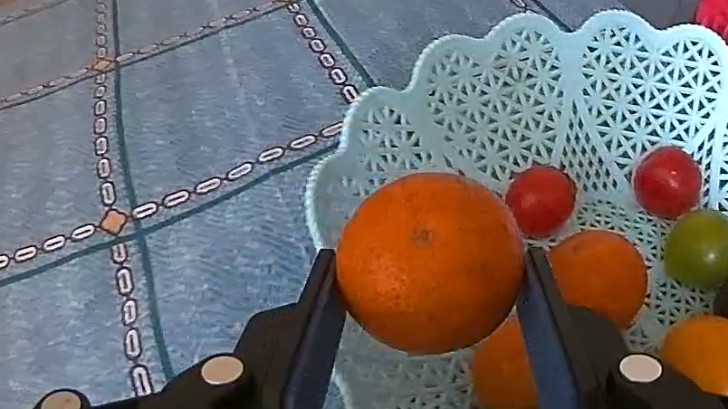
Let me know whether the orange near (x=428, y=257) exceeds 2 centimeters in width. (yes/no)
Yes
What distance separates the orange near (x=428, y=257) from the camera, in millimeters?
102 millimeters
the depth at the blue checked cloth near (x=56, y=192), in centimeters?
22.1 centimeters
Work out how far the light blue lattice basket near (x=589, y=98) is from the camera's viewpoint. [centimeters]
23.8 centimeters
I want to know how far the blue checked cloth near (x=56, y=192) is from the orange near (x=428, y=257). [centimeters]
21.4 centimeters
